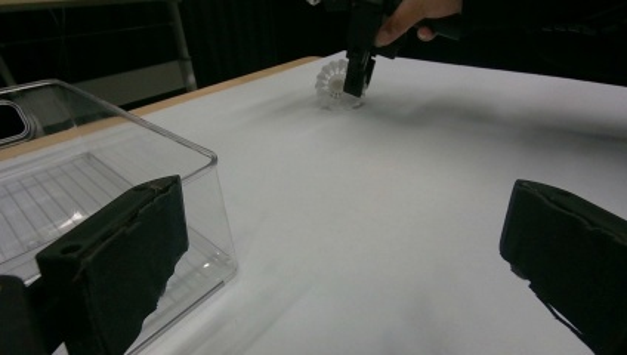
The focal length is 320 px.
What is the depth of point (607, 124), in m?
0.365
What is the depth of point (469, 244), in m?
0.211
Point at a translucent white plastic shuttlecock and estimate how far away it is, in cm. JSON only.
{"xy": [333, 99], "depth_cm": 42.1}
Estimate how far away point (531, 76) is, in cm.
53.1
